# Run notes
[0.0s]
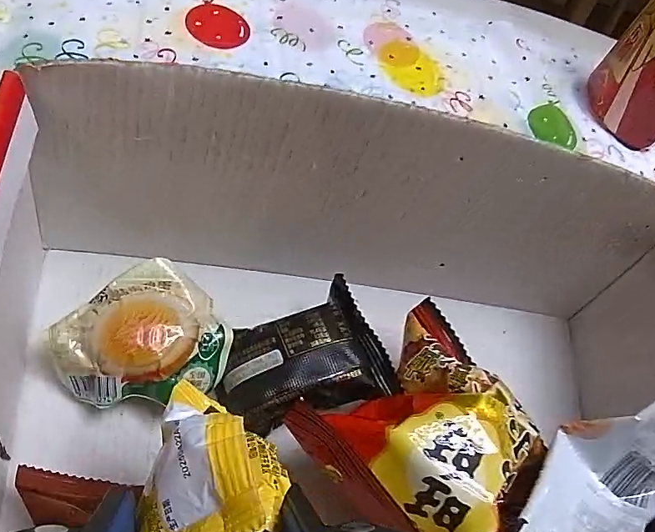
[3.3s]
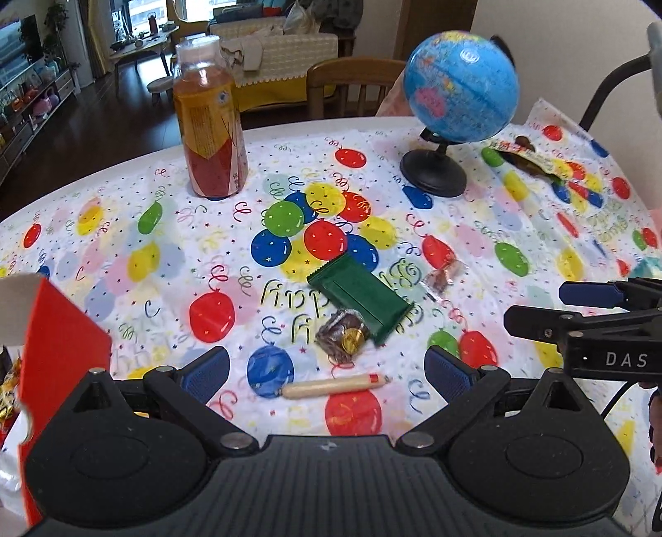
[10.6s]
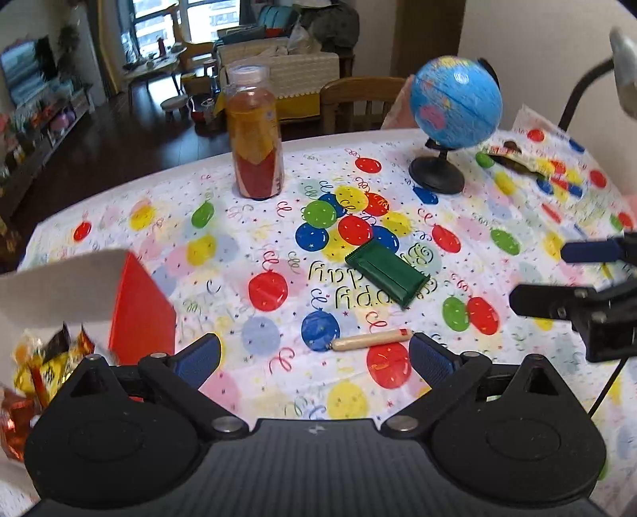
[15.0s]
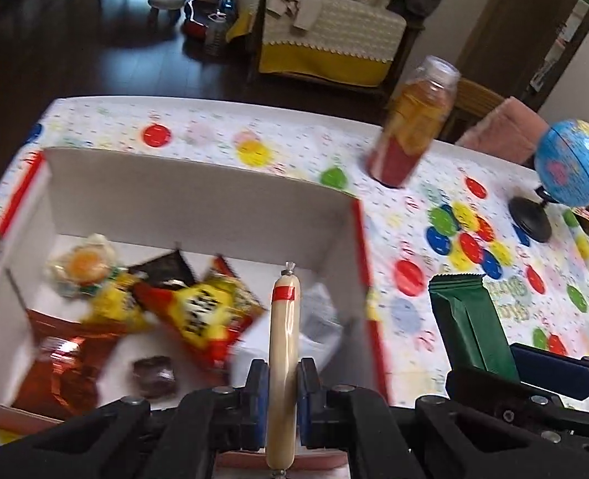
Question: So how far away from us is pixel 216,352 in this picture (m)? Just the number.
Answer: 0.28

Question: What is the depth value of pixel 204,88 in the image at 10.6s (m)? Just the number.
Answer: 2.34

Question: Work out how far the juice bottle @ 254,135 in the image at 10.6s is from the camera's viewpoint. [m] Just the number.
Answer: 0.33

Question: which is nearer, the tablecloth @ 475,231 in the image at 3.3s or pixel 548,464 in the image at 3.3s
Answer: pixel 548,464 in the image at 3.3s

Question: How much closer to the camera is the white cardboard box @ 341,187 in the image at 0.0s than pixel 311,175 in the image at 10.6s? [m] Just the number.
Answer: 0.20

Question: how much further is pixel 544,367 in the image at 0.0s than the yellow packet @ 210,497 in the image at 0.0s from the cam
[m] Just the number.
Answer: 0.18

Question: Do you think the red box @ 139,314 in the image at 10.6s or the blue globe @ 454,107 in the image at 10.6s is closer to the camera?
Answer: red box

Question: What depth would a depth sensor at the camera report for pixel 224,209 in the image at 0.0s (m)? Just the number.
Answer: 0.25

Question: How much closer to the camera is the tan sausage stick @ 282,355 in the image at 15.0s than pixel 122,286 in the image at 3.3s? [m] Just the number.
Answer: 0.12

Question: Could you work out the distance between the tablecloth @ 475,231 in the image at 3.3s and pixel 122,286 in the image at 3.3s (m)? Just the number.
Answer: 0.40

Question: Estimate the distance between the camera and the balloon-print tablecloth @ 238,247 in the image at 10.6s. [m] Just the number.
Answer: 0.36

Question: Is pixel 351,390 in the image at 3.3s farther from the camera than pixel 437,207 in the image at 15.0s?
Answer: No.

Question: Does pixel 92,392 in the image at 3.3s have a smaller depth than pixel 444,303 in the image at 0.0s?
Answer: Yes.

